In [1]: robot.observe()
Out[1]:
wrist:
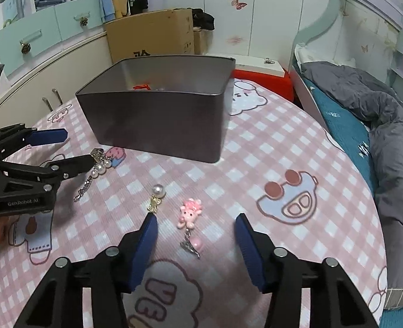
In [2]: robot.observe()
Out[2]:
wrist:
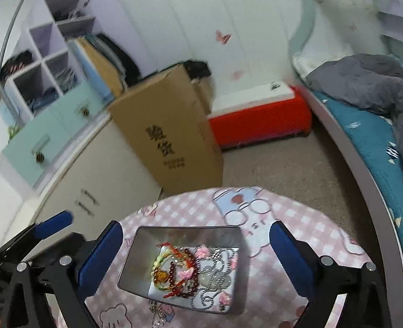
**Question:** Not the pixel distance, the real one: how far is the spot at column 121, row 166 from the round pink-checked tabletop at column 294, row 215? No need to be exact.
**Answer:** 40 inches

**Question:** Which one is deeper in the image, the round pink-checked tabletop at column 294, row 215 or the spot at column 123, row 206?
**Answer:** the spot at column 123, row 206

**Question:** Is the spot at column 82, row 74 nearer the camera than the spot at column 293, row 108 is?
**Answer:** yes

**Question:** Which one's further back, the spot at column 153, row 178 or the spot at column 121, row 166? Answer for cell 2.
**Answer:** the spot at column 153, row 178

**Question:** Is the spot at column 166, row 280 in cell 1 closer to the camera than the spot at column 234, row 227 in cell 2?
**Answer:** yes

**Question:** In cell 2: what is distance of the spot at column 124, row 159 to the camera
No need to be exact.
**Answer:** 42 inches

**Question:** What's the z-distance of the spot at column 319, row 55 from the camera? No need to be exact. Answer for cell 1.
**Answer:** 44 inches

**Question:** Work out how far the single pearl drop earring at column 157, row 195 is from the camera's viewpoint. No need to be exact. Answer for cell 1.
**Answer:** 5 inches

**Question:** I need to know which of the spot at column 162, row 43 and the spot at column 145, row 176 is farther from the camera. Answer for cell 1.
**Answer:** the spot at column 162, row 43

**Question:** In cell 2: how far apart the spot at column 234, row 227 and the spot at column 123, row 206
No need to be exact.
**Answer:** 38 inches

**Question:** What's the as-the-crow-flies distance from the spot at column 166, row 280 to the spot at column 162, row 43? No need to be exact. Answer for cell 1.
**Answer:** 40 inches

